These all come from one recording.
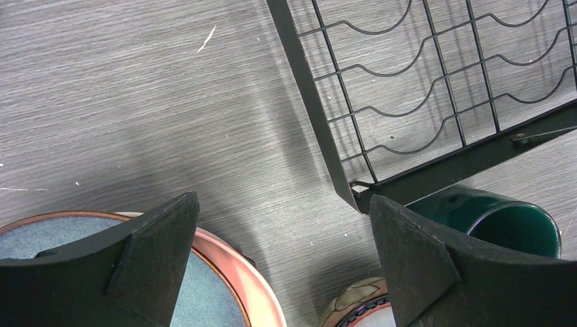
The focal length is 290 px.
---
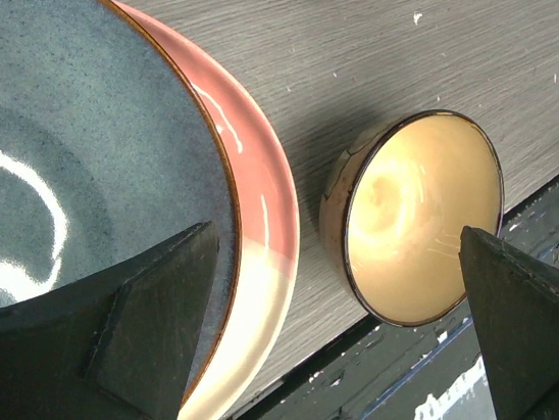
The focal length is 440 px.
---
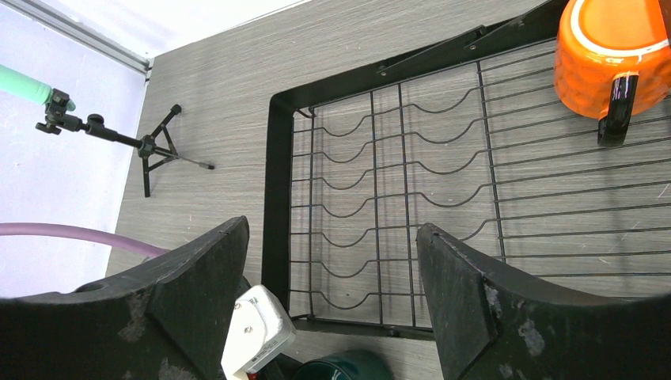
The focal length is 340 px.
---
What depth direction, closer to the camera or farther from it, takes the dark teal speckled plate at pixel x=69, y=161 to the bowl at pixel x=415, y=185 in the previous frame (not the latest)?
Farther
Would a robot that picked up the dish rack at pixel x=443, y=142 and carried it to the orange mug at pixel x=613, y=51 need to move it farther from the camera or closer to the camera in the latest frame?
Closer
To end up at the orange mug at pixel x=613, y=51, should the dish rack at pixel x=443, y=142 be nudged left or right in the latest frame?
Right
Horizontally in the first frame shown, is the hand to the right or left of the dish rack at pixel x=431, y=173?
Left
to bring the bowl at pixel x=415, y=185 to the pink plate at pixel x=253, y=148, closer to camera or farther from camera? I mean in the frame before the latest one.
Closer
